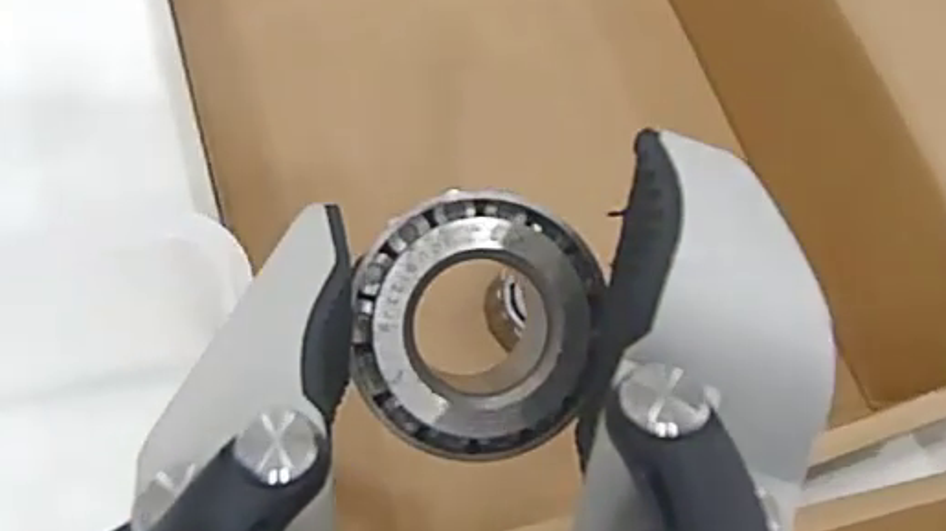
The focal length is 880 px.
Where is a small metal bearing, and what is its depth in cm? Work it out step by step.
Location: (546, 296)
Opposite edges: (456, 456), (491, 192)
Apparent size = sqrt((491 - 456)**2 + (456 - 192)**2) = 266 px
True size ~ 3.6 cm
Depth = focal length * true size / apparent size = 880 * 3.6 / 266 = 11.9 cm
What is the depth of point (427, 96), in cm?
33.0
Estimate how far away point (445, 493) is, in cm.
27.0
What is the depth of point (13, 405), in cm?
27.1
